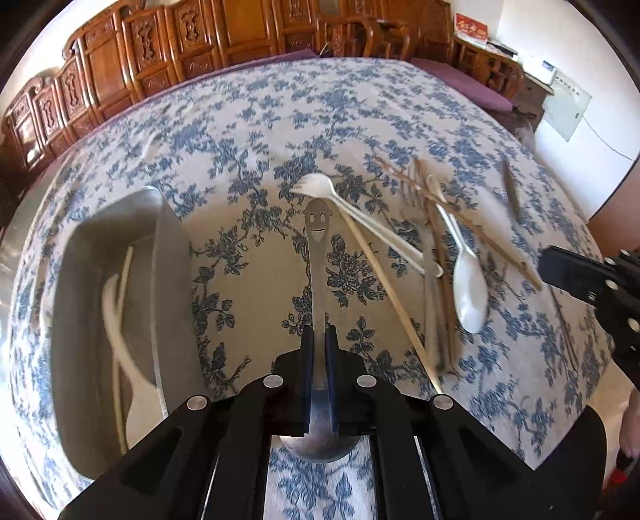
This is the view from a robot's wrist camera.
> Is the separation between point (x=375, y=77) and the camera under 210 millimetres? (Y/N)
N.
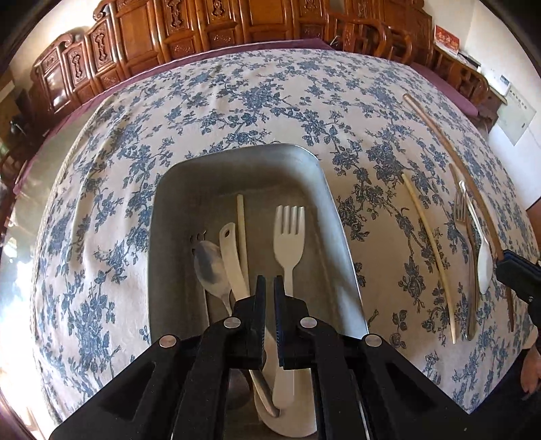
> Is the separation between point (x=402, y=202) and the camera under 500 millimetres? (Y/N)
Y.
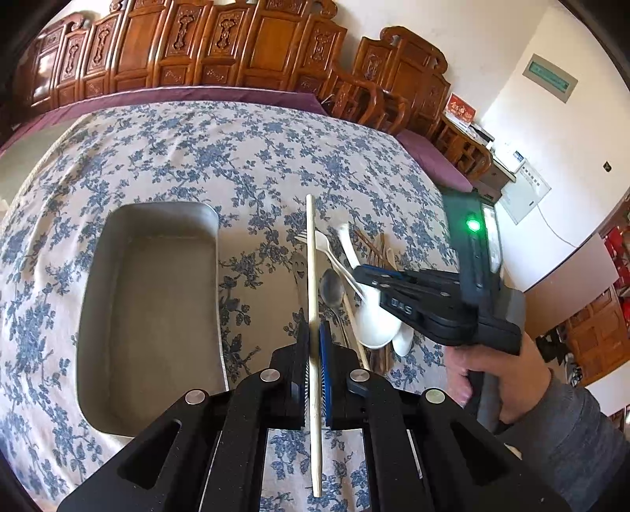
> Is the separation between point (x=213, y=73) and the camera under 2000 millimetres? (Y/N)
Y.
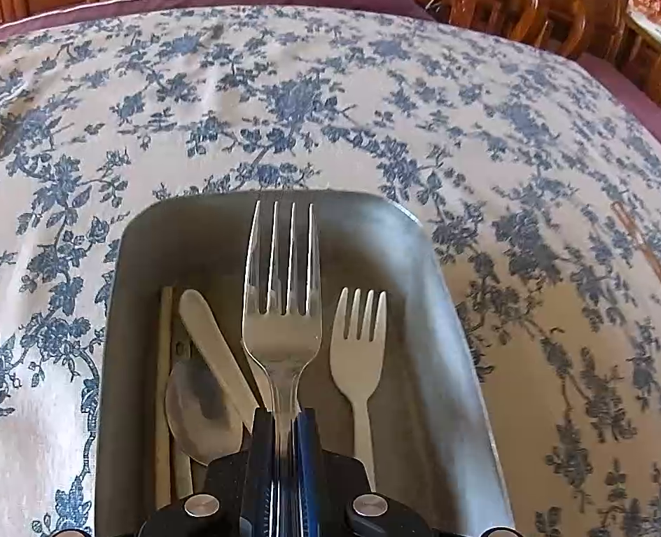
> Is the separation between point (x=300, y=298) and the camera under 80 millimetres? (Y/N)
N.
